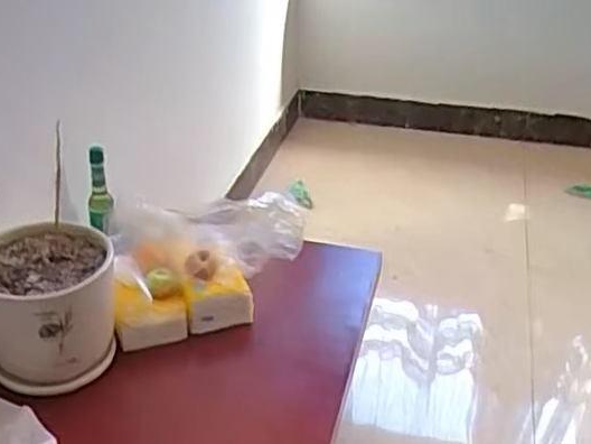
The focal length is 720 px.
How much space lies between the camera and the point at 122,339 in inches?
36.47

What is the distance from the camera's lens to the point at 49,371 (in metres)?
0.84

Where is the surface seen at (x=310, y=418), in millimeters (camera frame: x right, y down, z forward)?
(19, 247, 911)

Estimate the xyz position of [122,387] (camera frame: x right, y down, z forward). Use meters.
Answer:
(-0.226, 0.216, 0.936)

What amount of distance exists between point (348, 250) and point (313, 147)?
983 millimetres

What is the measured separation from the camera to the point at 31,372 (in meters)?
0.84

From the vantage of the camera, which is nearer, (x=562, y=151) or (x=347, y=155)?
(x=562, y=151)

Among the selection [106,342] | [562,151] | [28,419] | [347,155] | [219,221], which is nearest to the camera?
[28,419]

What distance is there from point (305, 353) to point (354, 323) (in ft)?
0.25

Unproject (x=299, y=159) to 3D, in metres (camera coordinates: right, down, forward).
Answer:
(0.011, -0.178, 2.077)

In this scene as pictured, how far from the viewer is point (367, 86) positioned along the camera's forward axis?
2045 mm

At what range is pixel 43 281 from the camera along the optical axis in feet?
2.79

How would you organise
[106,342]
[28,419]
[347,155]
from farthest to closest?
1. [347,155]
2. [106,342]
3. [28,419]

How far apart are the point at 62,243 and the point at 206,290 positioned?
198 mm

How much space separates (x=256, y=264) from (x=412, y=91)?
3.516ft

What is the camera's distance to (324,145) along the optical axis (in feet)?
6.74

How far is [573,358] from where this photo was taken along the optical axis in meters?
2.71

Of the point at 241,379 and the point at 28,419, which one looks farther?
the point at 241,379

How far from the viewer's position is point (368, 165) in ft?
6.55

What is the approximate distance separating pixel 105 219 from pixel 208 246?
18.2cm

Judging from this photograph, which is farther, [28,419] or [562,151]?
[562,151]

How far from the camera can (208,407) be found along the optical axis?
0.96m

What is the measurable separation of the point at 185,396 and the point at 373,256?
0.34 metres
